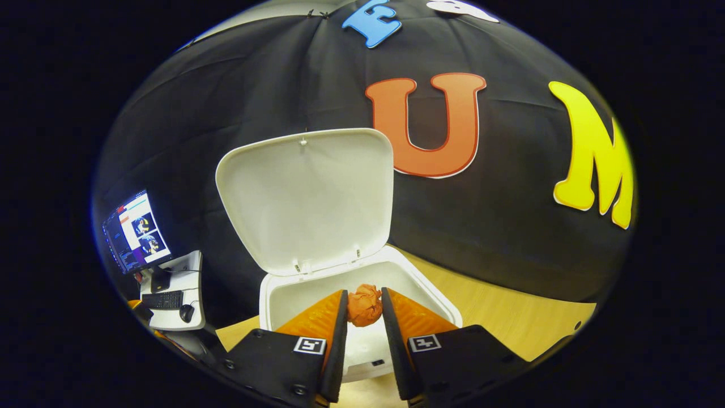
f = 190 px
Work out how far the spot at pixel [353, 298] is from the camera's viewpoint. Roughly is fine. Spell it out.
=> Twelve centimetres
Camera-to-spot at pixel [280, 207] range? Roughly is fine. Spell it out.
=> Nineteen centimetres
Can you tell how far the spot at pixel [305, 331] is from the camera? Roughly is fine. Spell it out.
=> Seven centimetres
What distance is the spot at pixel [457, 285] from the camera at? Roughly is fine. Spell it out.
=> Forty-six centimetres
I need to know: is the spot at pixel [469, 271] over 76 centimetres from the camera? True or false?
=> False
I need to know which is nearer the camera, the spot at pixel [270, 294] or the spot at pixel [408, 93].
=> The spot at pixel [270, 294]
